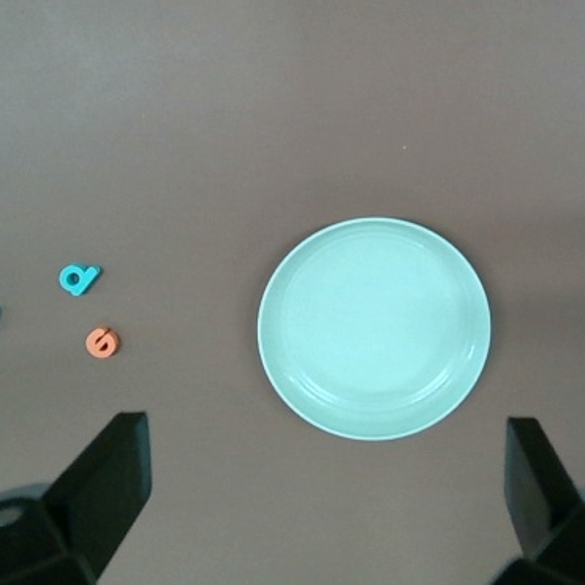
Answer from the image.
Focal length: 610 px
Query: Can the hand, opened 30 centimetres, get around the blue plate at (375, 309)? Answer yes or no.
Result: Yes
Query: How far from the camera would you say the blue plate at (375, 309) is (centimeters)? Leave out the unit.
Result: 53.7
